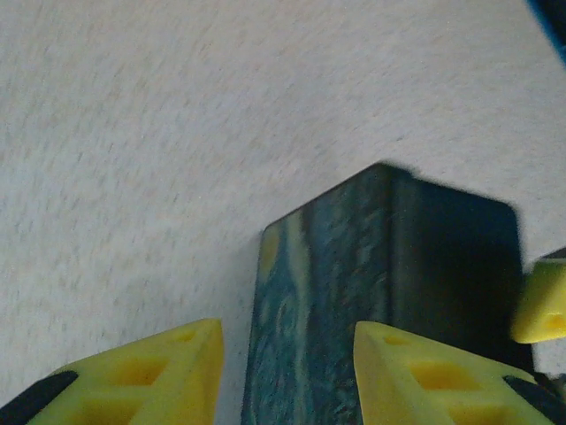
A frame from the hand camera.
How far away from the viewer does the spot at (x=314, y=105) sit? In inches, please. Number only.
14.4
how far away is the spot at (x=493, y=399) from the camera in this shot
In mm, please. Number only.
56
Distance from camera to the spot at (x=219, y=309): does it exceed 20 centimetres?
yes
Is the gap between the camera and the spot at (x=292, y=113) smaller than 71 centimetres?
yes
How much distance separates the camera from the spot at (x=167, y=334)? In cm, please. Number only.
8.0
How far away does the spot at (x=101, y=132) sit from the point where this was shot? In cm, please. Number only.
28.4
